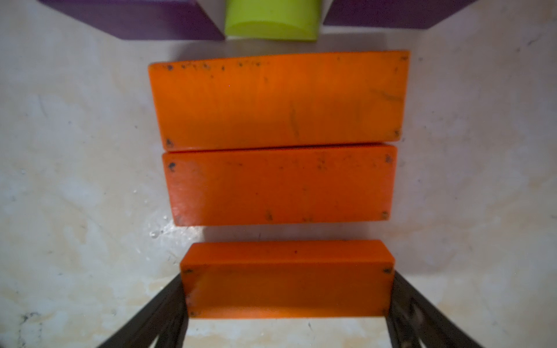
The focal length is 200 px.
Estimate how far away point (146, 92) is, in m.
0.083
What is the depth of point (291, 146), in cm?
7.4
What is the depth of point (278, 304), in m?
0.088
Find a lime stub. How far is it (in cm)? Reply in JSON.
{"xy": [271, 21], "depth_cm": 6.3}
